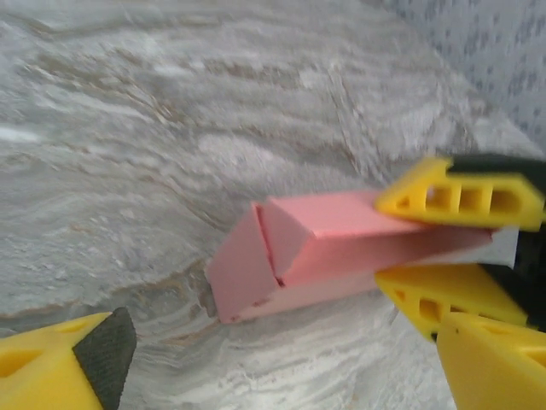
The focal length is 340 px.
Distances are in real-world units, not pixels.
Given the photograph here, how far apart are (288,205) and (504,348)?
0.306ft

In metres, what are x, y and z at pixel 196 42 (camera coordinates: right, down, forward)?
(-0.093, -0.188, 0.383)

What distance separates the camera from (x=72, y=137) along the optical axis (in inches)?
10.19

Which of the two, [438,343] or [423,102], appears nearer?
[438,343]

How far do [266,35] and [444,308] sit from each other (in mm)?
414

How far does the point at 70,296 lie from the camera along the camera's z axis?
0.651ft

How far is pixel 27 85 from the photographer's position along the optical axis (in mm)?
271

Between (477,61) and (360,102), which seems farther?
(477,61)

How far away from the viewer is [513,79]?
589 mm

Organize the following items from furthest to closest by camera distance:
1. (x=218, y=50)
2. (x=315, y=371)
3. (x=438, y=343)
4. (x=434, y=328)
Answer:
(x=218, y=50) → (x=315, y=371) → (x=434, y=328) → (x=438, y=343)

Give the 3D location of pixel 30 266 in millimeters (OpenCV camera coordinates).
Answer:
(-149, 37, 200)

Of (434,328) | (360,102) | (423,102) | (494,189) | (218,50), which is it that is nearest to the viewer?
(494,189)

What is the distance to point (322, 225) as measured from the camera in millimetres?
132

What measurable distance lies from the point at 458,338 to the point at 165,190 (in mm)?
227

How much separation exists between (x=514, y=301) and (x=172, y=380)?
18.1 centimetres

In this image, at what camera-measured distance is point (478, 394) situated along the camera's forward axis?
0.075 m

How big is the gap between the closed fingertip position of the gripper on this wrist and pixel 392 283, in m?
0.086

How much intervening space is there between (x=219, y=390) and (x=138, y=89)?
26.4 centimetres

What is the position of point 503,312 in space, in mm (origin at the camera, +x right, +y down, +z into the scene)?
(92, 43, 134)

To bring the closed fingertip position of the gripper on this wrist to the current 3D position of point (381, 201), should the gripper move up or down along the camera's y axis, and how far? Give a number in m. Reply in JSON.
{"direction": "up", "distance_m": 0.037}

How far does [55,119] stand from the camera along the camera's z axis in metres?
0.263

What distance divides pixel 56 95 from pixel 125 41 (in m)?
0.106

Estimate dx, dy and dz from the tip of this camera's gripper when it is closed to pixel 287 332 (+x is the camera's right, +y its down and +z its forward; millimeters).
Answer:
(6, 53, 139)

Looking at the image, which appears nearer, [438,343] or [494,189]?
[438,343]

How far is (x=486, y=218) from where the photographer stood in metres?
0.130

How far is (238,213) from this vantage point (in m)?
0.273

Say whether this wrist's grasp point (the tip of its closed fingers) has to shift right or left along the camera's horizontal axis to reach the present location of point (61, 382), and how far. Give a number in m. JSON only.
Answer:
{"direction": "left", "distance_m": 0.045}
